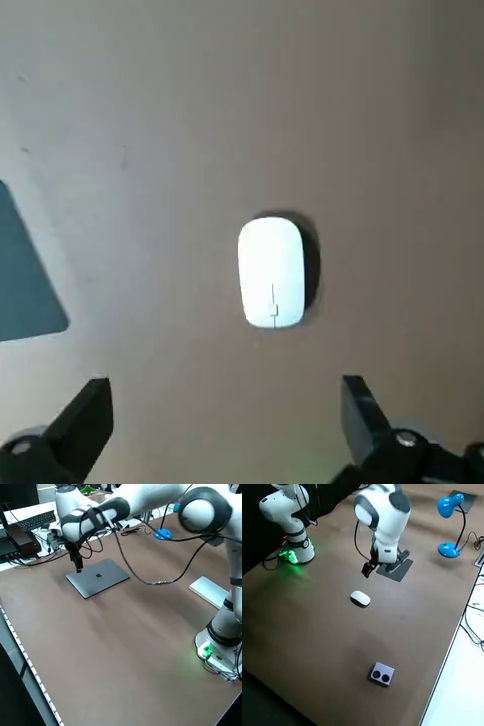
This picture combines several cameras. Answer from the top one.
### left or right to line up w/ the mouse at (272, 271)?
right

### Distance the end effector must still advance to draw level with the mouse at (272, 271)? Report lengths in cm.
20.7 cm

